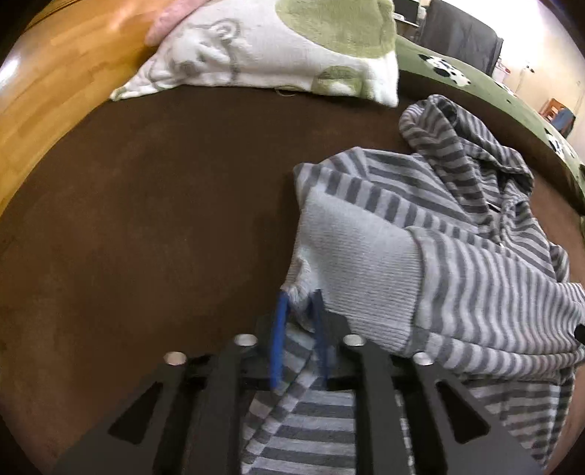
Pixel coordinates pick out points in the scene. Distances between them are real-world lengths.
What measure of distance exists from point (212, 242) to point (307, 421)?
144mm

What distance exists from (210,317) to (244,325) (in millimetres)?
24

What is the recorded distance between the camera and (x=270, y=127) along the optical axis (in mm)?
268

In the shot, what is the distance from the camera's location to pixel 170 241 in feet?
0.556

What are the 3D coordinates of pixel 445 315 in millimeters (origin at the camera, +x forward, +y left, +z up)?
(109, -93, -47)

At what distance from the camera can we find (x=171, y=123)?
280mm

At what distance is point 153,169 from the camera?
22.0 cm

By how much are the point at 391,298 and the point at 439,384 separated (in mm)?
64

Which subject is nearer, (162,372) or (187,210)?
(162,372)

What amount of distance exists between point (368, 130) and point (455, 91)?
294 millimetres

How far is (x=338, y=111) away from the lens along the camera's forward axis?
0.997 feet

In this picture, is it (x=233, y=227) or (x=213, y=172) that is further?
(x=213, y=172)

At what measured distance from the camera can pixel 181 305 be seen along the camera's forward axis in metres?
0.141

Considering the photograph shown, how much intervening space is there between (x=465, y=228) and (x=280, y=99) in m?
0.323

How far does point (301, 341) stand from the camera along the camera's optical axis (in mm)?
120

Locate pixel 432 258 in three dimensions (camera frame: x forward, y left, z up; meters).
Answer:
(0.117, -0.084, -0.012)

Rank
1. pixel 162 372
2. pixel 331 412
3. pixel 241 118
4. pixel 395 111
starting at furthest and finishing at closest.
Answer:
1. pixel 395 111
2. pixel 241 118
3. pixel 331 412
4. pixel 162 372

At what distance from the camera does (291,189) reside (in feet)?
0.677

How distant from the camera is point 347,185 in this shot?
190 mm

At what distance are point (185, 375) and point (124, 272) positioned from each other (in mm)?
137

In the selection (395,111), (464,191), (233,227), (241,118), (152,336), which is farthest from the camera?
(395,111)

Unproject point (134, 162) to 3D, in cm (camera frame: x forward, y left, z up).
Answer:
(23.0, 20.4, 9.8)

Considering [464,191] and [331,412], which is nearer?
[331,412]
